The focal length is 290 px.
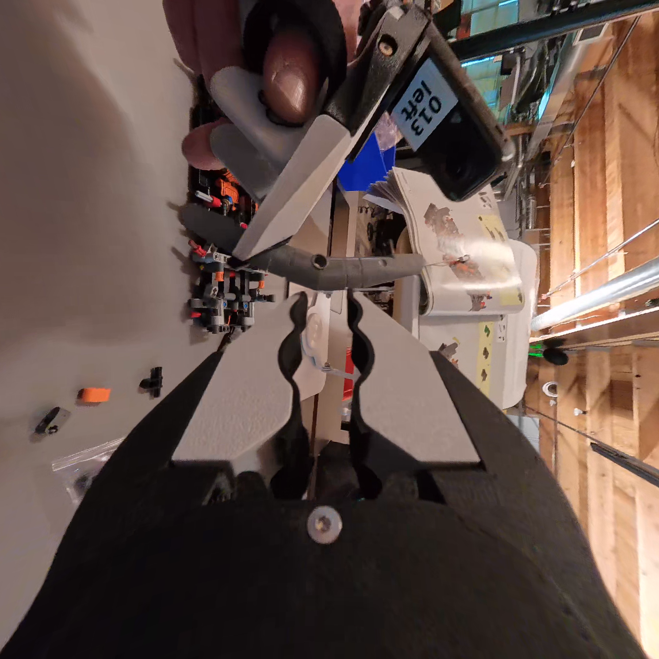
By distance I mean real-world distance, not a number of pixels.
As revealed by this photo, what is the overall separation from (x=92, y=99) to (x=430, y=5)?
20.130 ft

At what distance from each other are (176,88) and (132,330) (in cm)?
20.2

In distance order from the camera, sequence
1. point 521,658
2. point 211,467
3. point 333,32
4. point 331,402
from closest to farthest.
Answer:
point 521,658 < point 211,467 < point 333,32 < point 331,402

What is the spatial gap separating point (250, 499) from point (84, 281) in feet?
0.66

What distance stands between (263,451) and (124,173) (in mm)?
231

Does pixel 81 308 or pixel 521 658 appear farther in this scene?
pixel 81 308

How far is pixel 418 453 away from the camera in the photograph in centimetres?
6.6

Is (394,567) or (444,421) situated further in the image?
(444,421)

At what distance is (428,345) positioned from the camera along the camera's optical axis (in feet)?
1.35

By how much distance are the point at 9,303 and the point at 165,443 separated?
161 mm

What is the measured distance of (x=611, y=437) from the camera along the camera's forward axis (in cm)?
448.0

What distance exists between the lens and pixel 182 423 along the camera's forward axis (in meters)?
0.07

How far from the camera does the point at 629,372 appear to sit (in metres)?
4.20

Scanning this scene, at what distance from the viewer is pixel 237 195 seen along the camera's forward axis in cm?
28.4

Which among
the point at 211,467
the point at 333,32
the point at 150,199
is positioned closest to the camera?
the point at 211,467

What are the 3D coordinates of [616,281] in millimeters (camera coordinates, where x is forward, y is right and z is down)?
(3044, 2961, -502)

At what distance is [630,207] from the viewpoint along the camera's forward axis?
3.72 meters

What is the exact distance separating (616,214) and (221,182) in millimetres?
5932

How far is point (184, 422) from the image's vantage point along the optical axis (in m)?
0.07

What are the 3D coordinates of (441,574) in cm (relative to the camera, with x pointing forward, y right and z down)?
(4.5, 1.7, 3.7)

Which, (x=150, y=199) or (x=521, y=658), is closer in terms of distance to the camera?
(x=521, y=658)

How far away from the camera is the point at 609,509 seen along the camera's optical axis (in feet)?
14.25

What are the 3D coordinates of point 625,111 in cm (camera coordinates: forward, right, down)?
(382.2, 389.5, -286.9)
